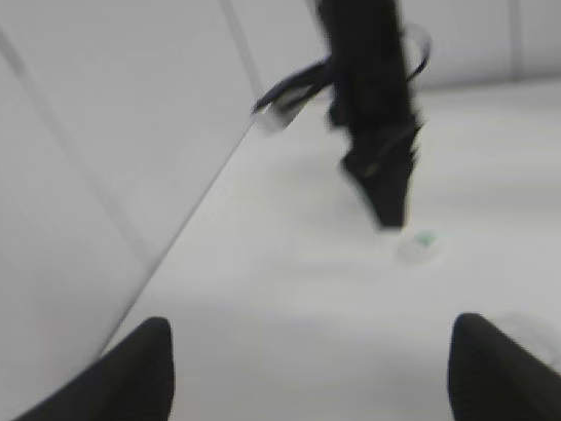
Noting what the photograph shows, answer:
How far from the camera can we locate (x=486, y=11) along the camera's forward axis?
2.363 ft

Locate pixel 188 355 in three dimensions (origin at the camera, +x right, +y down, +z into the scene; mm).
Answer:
(-85, 135, 476)

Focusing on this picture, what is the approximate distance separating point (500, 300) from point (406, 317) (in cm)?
8.6

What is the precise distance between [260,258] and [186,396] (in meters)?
0.192

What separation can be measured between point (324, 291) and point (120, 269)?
0.742 ft

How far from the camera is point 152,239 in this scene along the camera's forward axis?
625 mm

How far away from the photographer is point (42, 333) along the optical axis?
18.14 inches

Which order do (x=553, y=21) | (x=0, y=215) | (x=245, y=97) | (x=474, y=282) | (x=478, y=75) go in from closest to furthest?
(x=0, y=215)
(x=474, y=282)
(x=553, y=21)
(x=478, y=75)
(x=245, y=97)

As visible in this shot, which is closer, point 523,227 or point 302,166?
point 523,227

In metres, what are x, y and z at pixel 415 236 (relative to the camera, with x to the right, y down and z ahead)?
(0.151, 0.029, 0.561)

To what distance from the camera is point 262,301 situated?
0.524 meters

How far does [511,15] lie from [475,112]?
0.468 ft

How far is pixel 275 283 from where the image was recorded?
0.544 metres

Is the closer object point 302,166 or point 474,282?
point 474,282

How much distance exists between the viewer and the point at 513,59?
0.748 metres

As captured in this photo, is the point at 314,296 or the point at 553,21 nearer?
the point at 314,296

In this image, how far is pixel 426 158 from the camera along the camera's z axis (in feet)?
2.335

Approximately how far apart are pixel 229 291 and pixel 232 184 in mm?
248

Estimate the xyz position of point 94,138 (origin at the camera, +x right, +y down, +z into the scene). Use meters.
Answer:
(-0.193, -0.075, 0.534)

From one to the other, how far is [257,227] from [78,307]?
231mm

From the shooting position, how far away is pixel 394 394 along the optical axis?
1.293 ft

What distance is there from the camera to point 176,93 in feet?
2.260

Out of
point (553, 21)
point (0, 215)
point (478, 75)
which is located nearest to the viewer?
point (0, 215)
